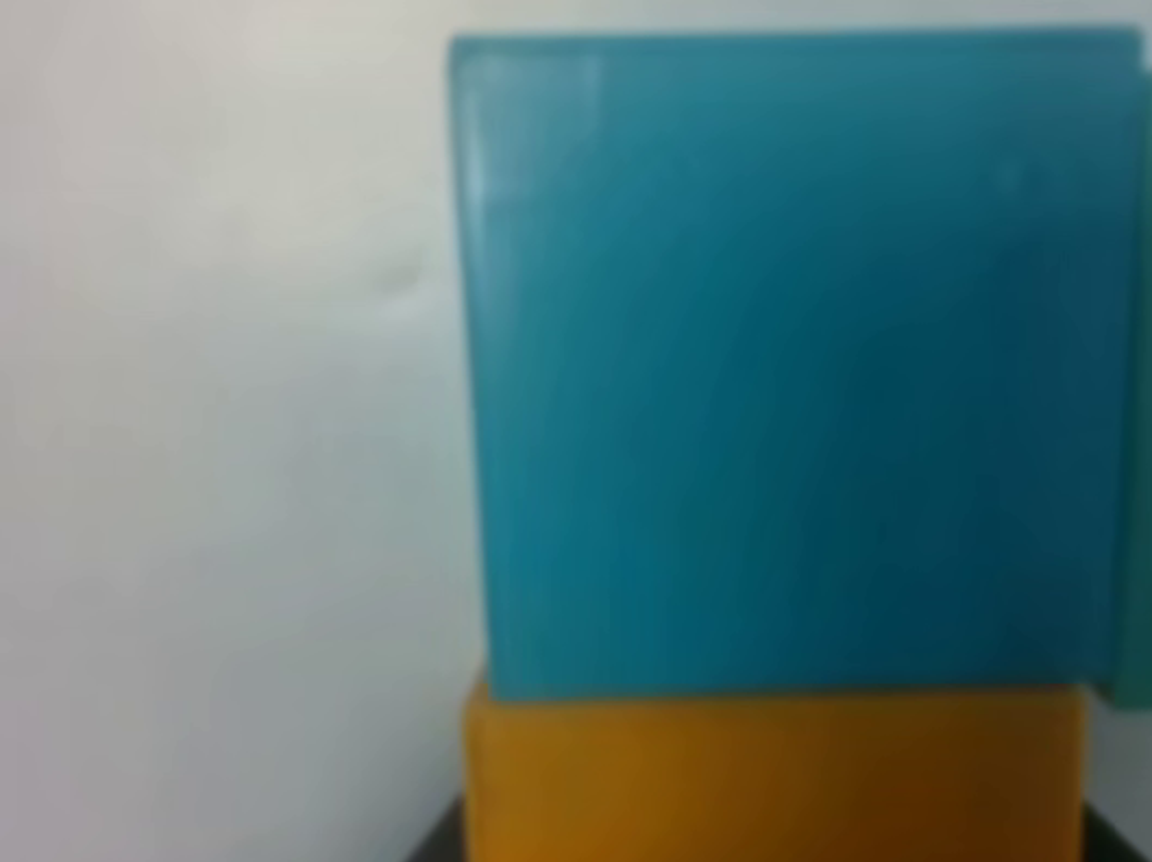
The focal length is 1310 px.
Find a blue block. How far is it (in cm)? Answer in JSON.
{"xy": [800, 286], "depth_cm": 8.5}
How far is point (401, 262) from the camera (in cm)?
11.4
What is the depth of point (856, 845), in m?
0.10
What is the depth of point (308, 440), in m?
0.12
